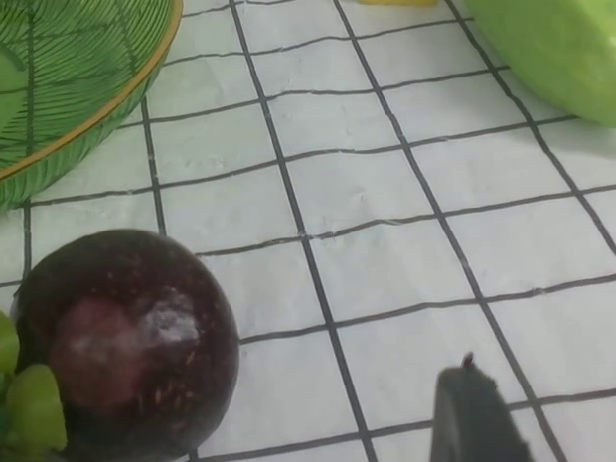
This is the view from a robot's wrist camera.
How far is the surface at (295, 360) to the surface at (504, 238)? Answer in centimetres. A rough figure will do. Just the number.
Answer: 8
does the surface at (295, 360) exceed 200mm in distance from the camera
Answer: yes
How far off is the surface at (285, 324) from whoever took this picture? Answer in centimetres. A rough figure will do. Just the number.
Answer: 28
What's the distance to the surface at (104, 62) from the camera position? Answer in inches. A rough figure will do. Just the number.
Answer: 15
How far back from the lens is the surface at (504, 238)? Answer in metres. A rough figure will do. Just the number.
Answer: 0.31
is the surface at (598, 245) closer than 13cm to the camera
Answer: no
